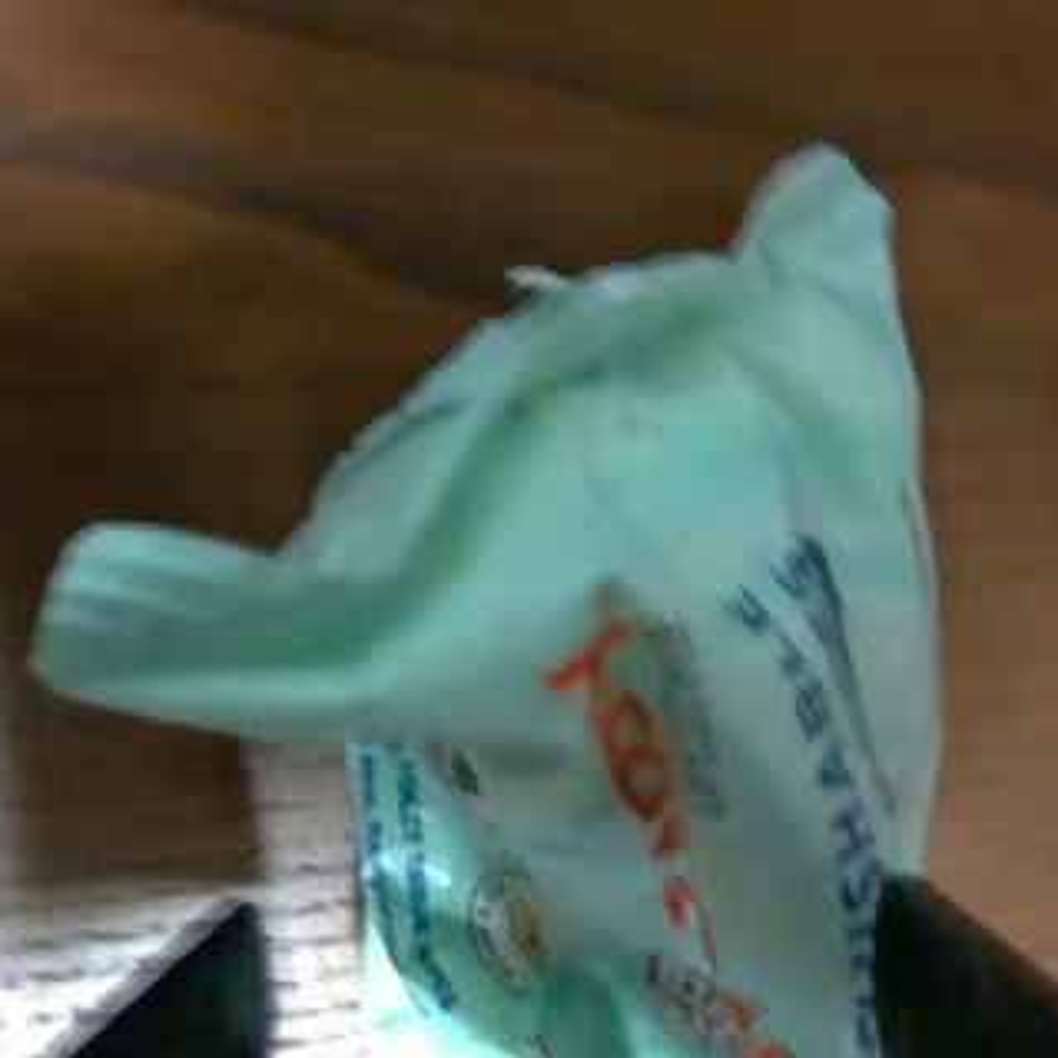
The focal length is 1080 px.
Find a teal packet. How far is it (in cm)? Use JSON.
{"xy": [592, 601], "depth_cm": 8.6}
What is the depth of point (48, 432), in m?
0.09
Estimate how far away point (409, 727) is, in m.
0.09
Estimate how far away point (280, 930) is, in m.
0.11
